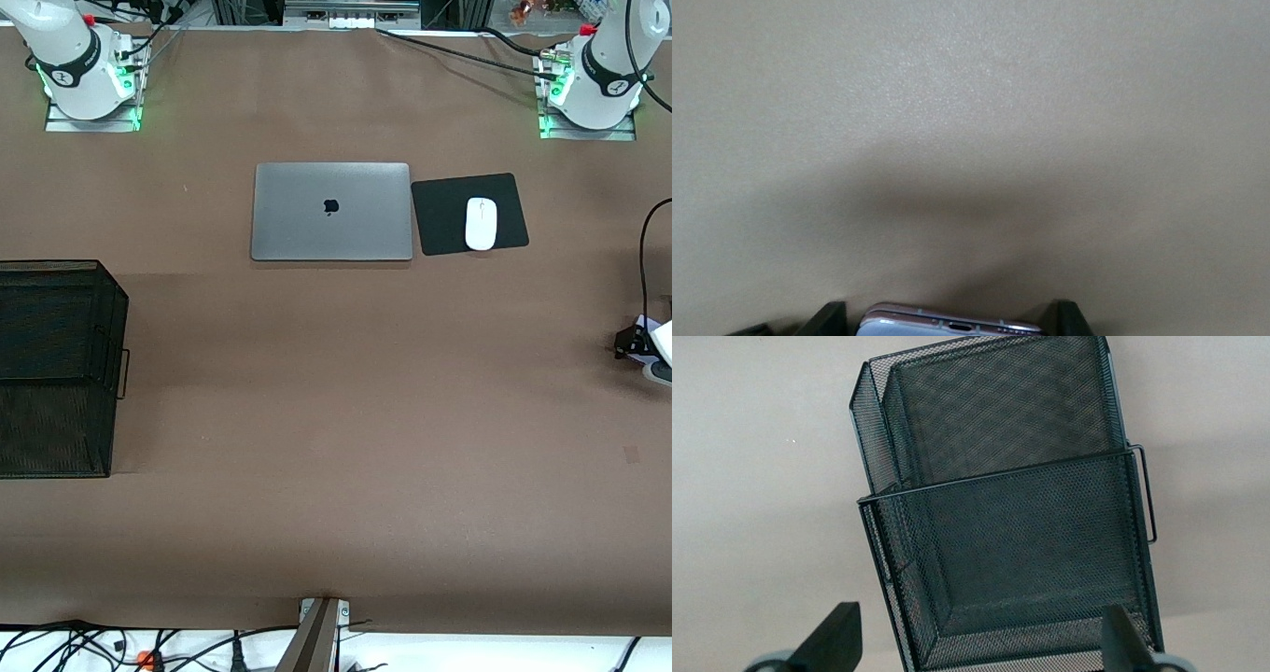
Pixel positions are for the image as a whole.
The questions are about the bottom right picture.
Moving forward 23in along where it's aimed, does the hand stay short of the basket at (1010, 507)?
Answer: no
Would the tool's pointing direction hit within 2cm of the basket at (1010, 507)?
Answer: no
